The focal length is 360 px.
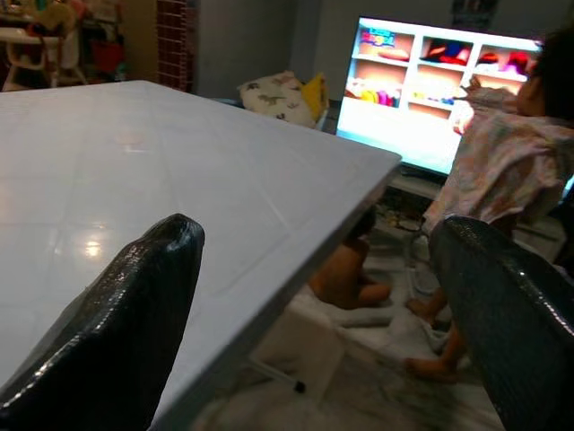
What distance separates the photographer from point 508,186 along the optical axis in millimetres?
892

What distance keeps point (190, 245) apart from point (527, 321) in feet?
0.237

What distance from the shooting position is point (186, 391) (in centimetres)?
22.4

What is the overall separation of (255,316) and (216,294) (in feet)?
0.136

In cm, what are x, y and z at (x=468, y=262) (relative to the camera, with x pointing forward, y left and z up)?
(8.5, -4.2, -1.2)

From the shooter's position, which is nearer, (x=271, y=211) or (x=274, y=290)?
(x=274, y=290)

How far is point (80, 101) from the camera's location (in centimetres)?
84.0

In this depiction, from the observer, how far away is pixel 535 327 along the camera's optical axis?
0.064 metres

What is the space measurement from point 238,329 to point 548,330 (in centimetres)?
23.9

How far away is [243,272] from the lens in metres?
0.343

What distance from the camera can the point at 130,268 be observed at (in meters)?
0.070

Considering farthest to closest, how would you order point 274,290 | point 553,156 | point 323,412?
point 323,412 → point 553,156 → point 274,290

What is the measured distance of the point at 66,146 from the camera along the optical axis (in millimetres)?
566

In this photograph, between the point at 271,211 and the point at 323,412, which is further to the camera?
the point at 323,412

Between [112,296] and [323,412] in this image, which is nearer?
[112,296]

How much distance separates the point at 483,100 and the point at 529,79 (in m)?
0.116

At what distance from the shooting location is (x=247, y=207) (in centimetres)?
46.2

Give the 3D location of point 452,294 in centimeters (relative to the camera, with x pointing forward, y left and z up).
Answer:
(9.2, -4.2, -2.1)

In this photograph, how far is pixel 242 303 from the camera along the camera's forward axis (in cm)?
30.4

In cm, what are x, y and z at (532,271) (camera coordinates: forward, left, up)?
(7.0, -4.7, -1.2)

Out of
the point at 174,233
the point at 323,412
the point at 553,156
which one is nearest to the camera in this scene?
the point at 174,233

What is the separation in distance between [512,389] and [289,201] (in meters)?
0.431

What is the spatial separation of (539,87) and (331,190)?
707mm
